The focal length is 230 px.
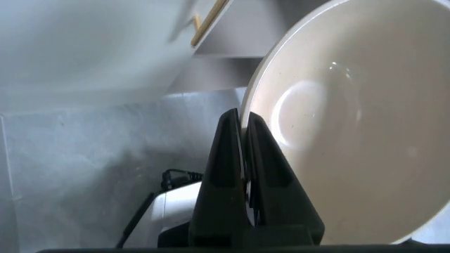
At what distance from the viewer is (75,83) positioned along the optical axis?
0.447m

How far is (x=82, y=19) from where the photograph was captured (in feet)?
0.837

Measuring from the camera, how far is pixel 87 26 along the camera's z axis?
0.270 metres

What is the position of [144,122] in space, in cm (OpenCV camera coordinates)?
(-28.6, -2.8, 83.8)

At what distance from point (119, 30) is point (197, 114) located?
0.643 m

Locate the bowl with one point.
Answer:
(337, 120)

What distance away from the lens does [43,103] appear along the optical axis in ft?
1.738

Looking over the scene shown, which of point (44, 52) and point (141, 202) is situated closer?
point (44, 52)

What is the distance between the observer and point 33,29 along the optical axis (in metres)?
0.256

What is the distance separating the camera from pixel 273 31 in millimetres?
593

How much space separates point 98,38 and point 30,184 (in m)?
0.615

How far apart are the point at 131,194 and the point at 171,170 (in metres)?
0.176

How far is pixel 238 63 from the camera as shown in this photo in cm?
85.1

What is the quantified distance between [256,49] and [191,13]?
12.01 inches

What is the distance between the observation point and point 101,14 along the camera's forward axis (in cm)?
25.3

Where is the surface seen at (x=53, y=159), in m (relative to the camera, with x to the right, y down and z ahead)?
(-0.525, 0.092, 0.702)
